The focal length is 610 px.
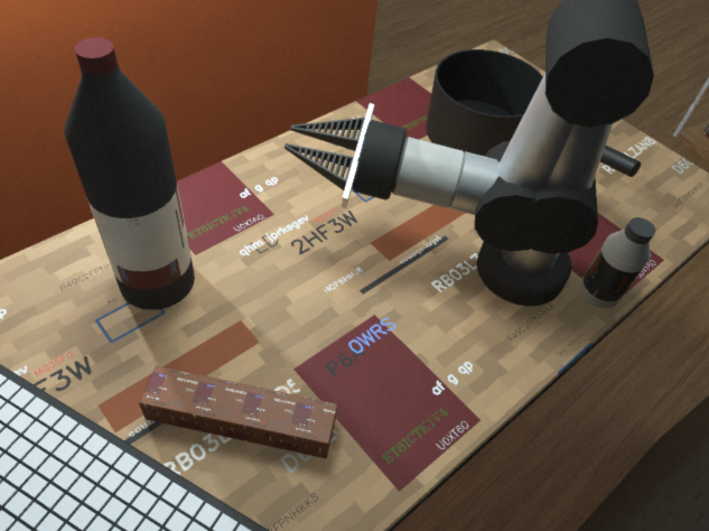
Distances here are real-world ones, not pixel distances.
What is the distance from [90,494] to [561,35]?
23.39 inches

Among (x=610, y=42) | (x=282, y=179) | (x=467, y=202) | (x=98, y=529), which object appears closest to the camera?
(x=610, y=42)

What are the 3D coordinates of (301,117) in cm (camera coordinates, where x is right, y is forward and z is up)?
(-12.5, 144.8, 35.3)

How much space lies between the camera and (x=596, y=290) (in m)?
0.753

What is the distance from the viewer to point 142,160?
0.549 metres

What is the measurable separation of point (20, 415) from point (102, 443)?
0.292 ft

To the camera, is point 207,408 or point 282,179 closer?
point 207,408

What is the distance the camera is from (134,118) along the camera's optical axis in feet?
1.740

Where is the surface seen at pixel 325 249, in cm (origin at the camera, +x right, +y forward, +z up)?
(-3.8, 79.2, 2.1)

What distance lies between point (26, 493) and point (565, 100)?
0.605m

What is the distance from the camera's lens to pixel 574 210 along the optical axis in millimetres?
636

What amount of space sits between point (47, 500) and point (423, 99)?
783mm

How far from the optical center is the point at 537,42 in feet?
7.670

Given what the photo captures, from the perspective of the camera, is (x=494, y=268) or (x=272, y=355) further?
(x=494, y=268)

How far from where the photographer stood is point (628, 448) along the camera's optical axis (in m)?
1.307

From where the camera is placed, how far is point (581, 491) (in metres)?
1.240

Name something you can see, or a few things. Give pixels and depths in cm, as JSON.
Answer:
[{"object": "bottle", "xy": [129, 180], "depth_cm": 55.6}, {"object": "pot", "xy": [490, 94], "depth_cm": 100.5}, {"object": "box", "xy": [239, 411], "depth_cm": 59.9}]

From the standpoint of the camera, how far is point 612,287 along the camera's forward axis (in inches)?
28.97
